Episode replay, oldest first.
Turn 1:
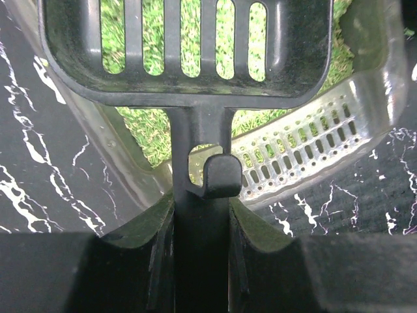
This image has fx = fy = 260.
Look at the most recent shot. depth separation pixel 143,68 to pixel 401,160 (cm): 19.5
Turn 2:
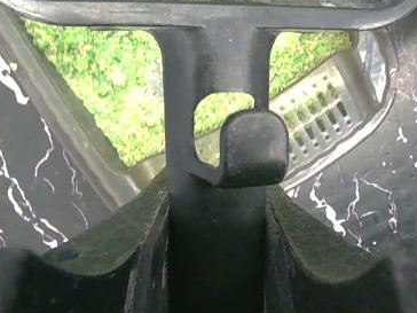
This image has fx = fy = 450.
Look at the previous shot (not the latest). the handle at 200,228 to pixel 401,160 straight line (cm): 31.5
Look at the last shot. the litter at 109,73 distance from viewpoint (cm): 37.6
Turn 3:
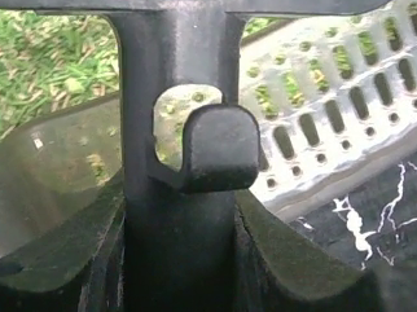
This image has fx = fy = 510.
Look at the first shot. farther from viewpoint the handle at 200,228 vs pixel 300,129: pixel 300,129
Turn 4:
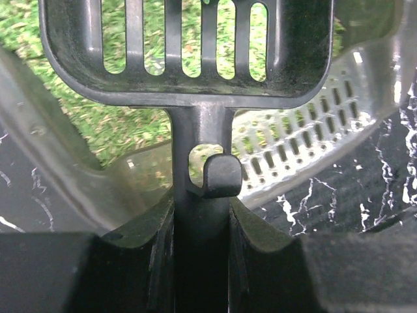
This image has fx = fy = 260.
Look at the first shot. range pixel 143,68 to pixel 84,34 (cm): 2.7
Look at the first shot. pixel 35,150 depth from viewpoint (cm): 27.6
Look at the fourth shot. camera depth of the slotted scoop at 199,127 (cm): 9.0
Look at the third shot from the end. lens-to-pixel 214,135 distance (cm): 9.3
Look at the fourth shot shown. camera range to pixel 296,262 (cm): 3.6
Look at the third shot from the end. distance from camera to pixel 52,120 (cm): 33.1
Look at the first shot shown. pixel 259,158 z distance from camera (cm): 21.7
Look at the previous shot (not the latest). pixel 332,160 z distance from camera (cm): 18.3
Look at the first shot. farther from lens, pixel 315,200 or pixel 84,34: pixel 315,200
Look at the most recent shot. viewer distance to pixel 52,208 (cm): 22.1
